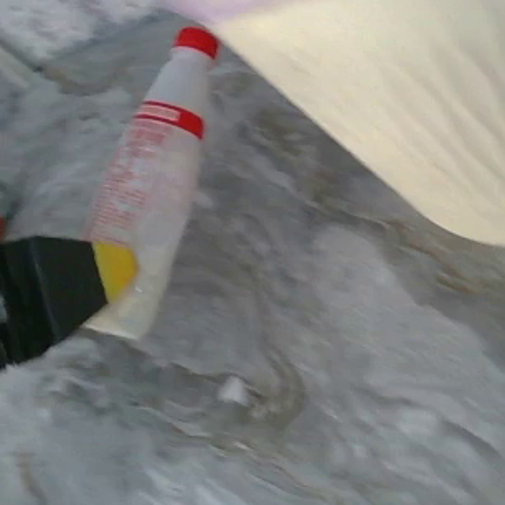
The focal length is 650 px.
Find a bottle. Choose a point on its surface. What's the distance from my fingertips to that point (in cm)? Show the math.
Where the fingertips would meet: at (260, 442), depth ≈ 9.3 cm
Bottle: at (142, 205), depth ≈ 38.6 cm
Ahead = object depth − fingertip depth = 38.6 − 9.3 = 29.3 cm
Right of the fingertips ≈ -6.7 cm
Down from the fingertips ≈ -3.1 cm
Total distance = √(ahead² + right² + down²) = √(29.3² + (-6.7)² + (-3.1)²) = 30.2 cm
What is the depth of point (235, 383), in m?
0.434
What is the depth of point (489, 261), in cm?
36.6
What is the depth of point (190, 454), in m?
0.427
